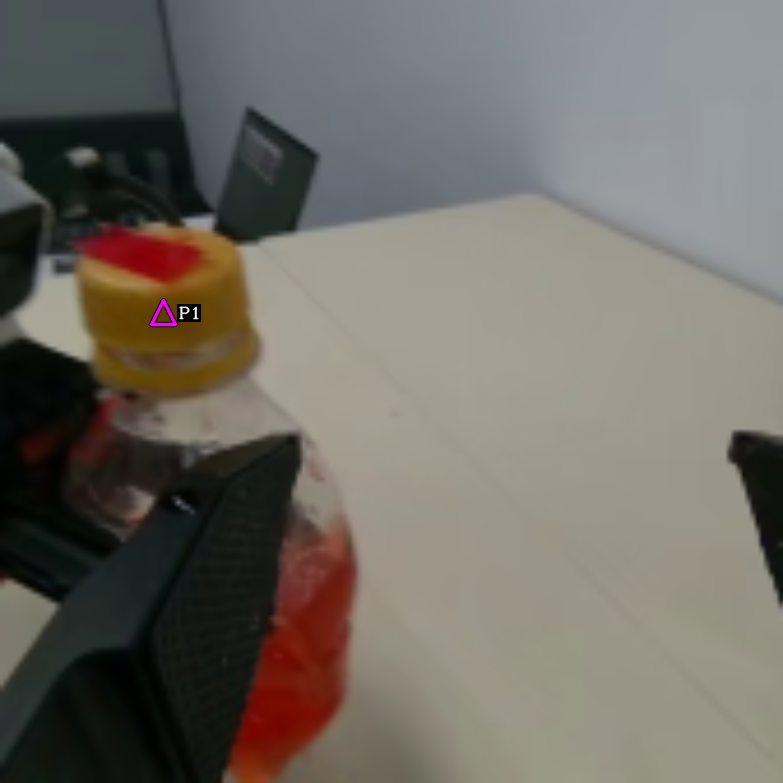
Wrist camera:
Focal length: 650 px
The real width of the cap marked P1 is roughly 3.1 cm.
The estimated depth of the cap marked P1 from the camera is 11.6 cm.
